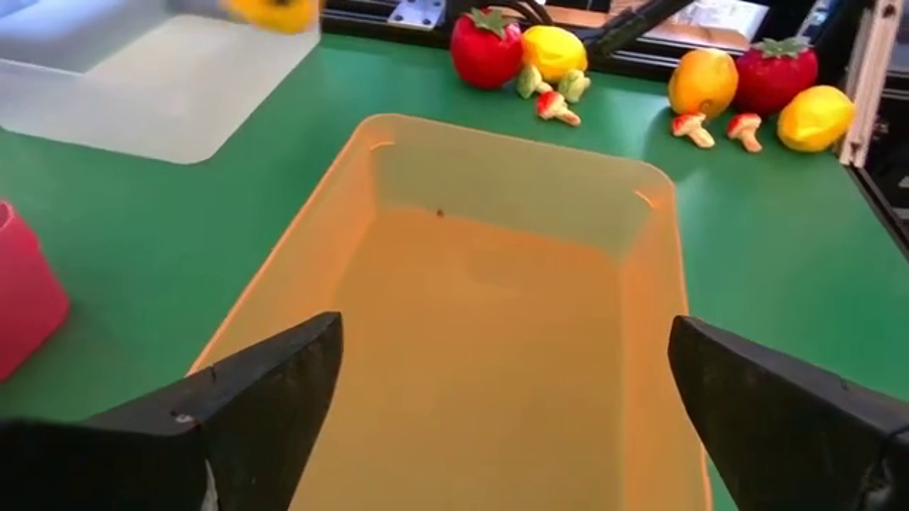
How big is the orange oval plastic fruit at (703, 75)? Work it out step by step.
Real size ≈ 6.1 cm
Opposite edges: (700, 111), (706, 48)
Size in the image = sqrt((706 - 700)^2 + (111 - 48)^2) = 63 px
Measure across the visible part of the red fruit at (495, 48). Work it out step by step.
Real size ≈ 6.6 cm
Opposite edges: (450, 48), (521, 48)
Size in the image = 521 - 450 = 71 px
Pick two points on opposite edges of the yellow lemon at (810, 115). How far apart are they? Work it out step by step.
Real size ≈ 5.2 cm
Opposite edges: (794, 99), (836, 141)
Size in the image = sqrt((836 - 794)^2 + (141 - 99)^2) = 59 px
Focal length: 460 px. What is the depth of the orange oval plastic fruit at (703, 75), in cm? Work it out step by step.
Depth = focal length * real size / size in the image = 460 * 6.1 / 63 = 44.5 cm
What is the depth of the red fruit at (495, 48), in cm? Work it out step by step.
Depth = focal length * real size / size in the image = 460 * 6.6 / 71 = 42.8 cm
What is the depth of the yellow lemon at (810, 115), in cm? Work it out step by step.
Depth = focal length * real size / size in the image = 460 * 5.2 / 59 = 40.5 cm
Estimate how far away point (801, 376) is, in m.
0.073
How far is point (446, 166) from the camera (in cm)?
30.1
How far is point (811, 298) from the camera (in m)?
0.300
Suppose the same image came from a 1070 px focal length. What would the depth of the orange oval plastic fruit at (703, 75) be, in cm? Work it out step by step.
Depth = focal length * real size / size in the image = 1070 * 6.1 / 63 = 103.6 cm
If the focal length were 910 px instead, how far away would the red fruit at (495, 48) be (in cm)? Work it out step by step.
Depth = focal length * real size / size in the image = 910 * 6.6 / 71 = 84.6 cm
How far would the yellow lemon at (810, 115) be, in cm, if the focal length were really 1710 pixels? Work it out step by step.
Depth = focal length * real size / size in the image = 1710 * 5.2 / 59 = 150.7 cm
